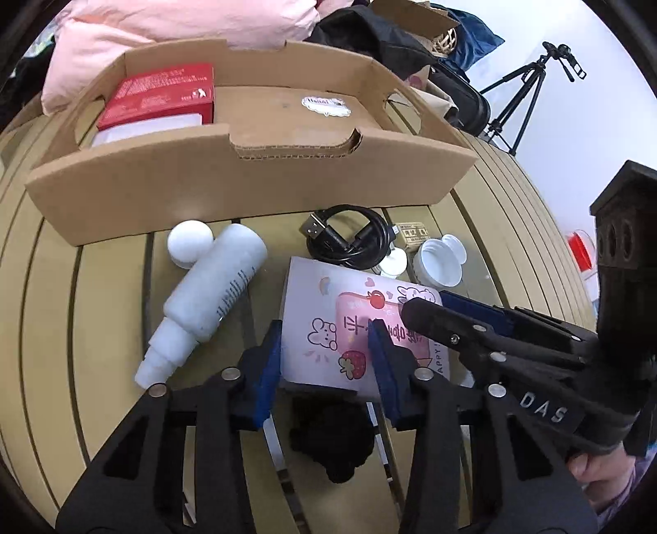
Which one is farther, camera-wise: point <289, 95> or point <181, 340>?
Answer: point <289, 95>
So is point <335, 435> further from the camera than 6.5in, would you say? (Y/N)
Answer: N
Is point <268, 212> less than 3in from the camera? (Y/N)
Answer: N
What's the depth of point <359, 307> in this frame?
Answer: 5.2in
